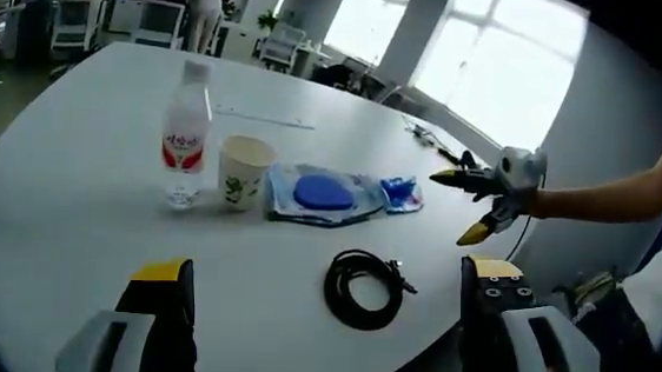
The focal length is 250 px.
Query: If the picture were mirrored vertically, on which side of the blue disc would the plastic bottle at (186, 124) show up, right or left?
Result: left
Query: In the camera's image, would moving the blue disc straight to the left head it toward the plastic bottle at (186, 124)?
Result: yes
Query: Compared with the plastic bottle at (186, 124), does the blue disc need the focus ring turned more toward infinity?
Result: yes
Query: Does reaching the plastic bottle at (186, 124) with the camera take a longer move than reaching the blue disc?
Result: no
